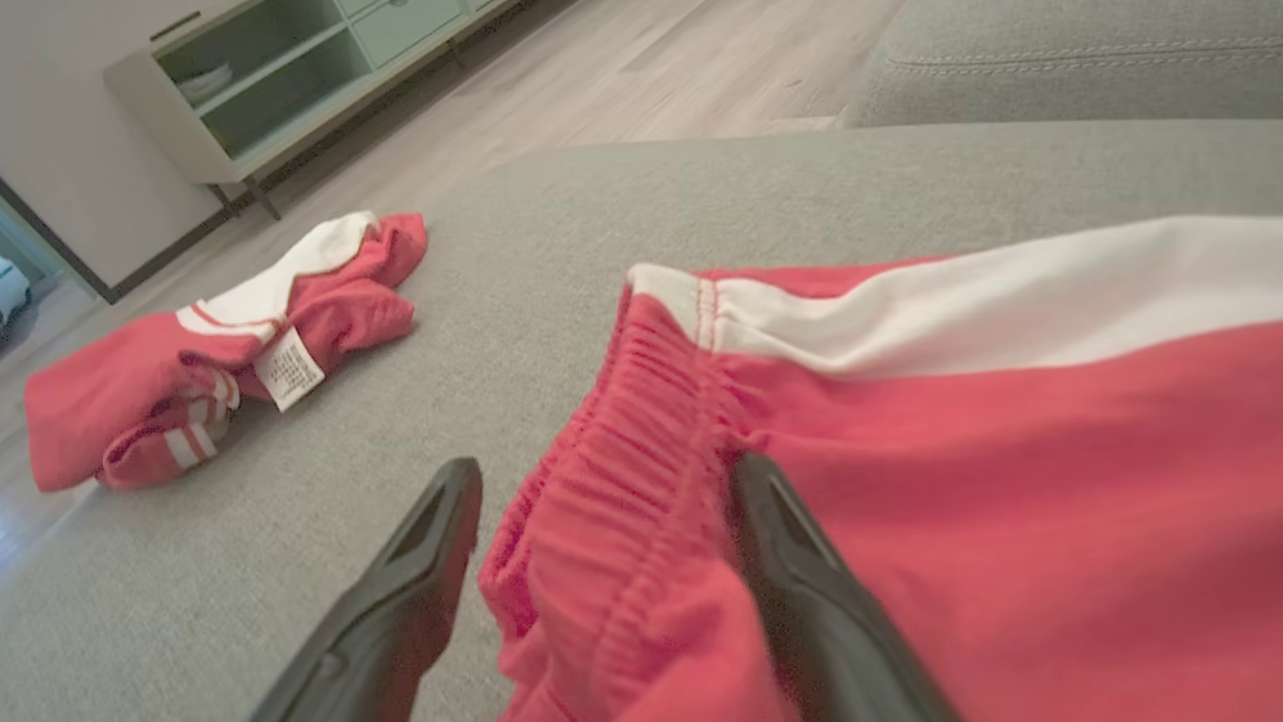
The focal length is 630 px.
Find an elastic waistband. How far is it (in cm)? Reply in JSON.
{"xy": [610, 515], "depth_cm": 9.0}
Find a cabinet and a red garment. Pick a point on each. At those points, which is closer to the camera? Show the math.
Cabinet: pixel (353, 27), depth ≈ 184.5 cm
Red garment: pixel (161, 386), depth ≈ 24.6 cm
Depths: 24.6 < 184.5
Closer: red garment
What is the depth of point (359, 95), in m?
1.911
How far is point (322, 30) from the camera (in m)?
1.863
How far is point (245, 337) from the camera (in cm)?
27.0
